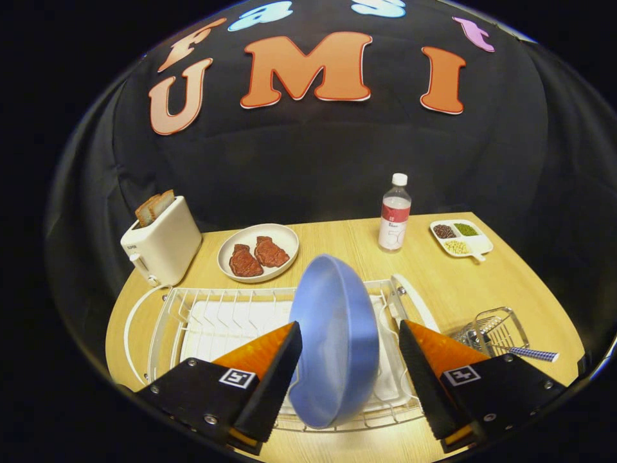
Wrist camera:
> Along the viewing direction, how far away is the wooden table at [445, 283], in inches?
About 13.3 inches.
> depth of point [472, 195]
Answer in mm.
It's 573 millimeters away.
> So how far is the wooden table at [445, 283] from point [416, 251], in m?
I get 0.120 meters.
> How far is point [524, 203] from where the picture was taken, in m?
Depth: 0.493 meters.
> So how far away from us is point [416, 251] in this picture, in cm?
Looks like 43.6 centimeters.
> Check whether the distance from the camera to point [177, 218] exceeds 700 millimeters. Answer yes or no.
No
